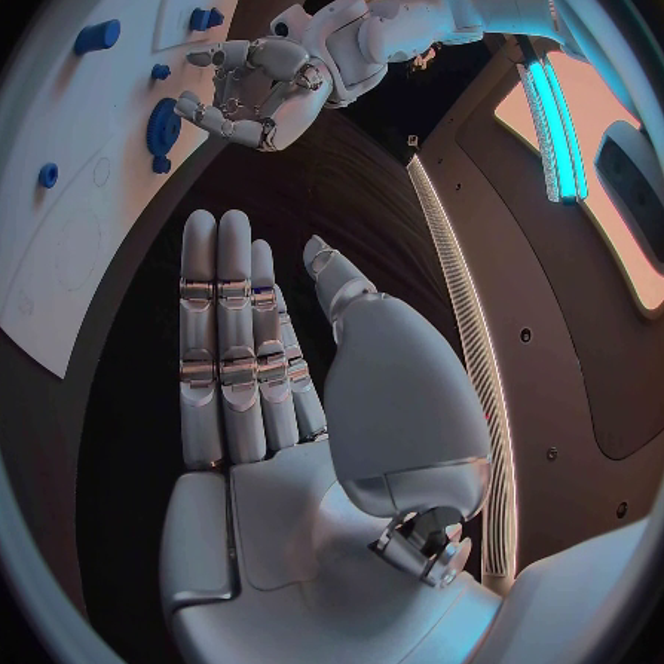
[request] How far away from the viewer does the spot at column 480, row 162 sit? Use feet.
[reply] 4.6
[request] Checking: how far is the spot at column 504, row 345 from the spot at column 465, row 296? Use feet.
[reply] 1.8
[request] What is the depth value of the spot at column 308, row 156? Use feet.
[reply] 3.7
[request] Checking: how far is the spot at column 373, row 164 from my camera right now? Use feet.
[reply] 5.9
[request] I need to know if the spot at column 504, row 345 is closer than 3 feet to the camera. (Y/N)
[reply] N
